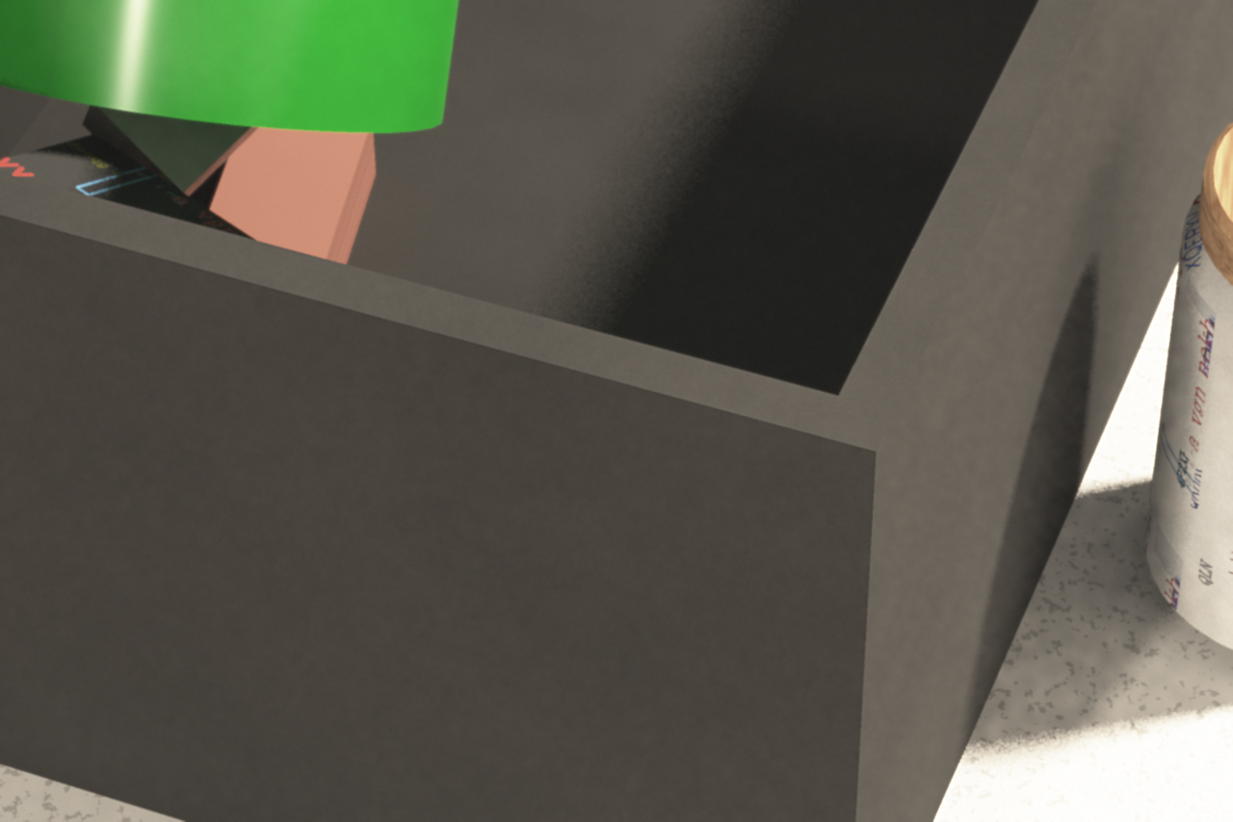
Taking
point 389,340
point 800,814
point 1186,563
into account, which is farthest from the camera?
point 1186,563

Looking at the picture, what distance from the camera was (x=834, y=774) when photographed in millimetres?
799

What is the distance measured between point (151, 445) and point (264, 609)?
4.5 cm

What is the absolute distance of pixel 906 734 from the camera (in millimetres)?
834

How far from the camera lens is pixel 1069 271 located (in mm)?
875

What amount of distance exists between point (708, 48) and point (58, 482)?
30.2cm

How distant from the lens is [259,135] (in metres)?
1.023

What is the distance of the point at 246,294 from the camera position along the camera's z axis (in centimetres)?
76.9

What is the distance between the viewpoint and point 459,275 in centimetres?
101.3

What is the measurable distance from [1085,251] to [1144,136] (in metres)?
0.048

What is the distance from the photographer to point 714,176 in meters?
1.039

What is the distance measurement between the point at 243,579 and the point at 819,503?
0.139 meters

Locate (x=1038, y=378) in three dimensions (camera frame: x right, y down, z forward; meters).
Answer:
(0.090, -0.007, 0.873)

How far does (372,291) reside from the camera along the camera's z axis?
0.764 m

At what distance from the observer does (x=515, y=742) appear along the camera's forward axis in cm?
83.0

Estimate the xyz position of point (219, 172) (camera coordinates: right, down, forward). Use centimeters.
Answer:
(-10.1, -6.1, 104.1)

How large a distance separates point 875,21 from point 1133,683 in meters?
0.236

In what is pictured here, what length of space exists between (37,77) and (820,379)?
0.218 metres

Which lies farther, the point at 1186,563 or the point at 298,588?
the point at 1186,563

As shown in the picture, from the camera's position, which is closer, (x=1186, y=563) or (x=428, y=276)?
(x=1186, y=563)

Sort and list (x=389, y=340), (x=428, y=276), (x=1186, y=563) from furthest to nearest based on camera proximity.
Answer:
(x=428, y=276) > (x=1186, y=563) > (x=389, y=340)

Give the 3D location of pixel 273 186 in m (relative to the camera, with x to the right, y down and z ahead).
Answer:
(-0.085, -0.055, 1.009)
